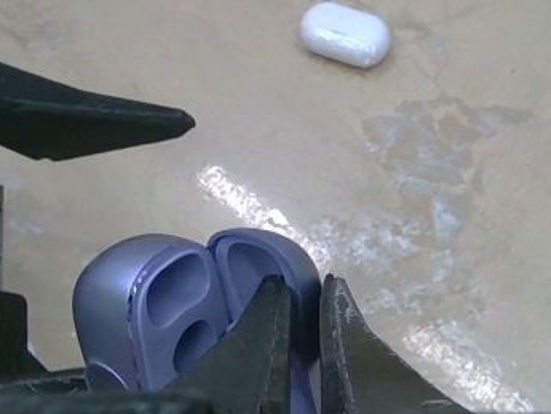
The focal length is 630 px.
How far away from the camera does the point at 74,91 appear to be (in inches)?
8.97

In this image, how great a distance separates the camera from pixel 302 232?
0.42 meters

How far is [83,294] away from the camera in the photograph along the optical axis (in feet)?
0.45

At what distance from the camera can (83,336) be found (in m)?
0.14

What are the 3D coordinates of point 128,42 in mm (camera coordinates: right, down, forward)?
(-114, -129, 500)

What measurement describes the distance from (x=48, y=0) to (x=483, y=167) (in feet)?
1.22

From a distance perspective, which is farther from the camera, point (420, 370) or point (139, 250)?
point (420, 370)

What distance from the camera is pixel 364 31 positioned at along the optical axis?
0.44m

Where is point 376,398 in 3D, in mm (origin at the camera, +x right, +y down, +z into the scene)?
(13, 24, 77)

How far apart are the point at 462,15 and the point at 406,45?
0.05m

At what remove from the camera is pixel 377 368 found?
89mm

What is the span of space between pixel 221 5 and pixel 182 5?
3.1 centimetres

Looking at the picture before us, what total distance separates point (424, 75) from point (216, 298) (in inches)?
13.58

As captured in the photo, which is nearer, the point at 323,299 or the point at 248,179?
the point at 323,299

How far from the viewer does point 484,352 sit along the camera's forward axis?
1.228ft

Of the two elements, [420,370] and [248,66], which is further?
[248,66]

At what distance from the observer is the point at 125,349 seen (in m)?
0.13

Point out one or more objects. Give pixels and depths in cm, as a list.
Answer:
- case (170, 307): 13.5 cm
